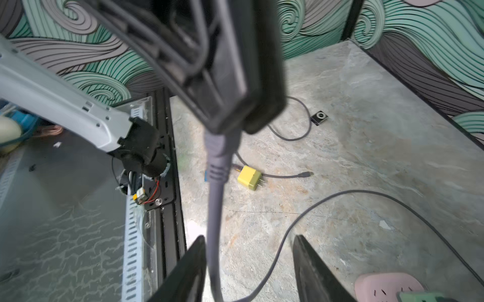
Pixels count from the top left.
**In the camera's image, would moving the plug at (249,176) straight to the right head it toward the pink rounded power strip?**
yes

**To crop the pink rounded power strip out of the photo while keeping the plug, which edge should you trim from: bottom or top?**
bottom

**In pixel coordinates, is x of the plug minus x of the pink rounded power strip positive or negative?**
negative

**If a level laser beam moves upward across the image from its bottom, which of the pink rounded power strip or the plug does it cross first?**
the pink rounded power strip

